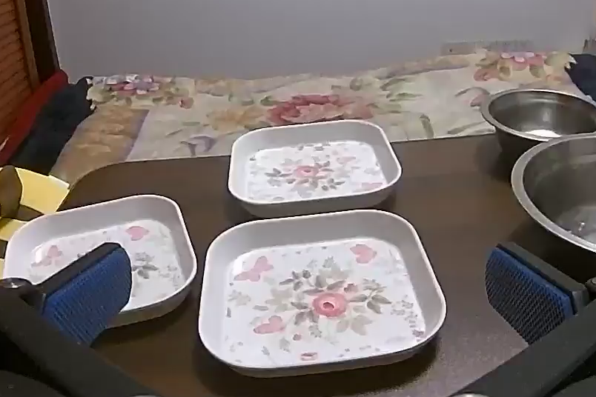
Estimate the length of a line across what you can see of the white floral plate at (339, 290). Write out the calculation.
Physical size: about 15.3 cm
Edge pixels: (200, 306), (436, 280)
Apparent size = sqrt((436 - 200)^2 + (306 - 280)^2) = 237 px
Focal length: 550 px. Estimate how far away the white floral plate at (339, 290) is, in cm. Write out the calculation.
Distance from the camera = focal length * physical size / apparent size = 550 * 15.3 / 237 = 35.5 cm
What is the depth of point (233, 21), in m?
2.31
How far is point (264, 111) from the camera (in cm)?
139.4
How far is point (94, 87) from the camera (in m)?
1.49
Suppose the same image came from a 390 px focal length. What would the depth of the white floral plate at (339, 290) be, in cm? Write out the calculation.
Distance from the camera = focal length * physical size / apparent size = 390 * 15.3 / 237 = 25.2 cm
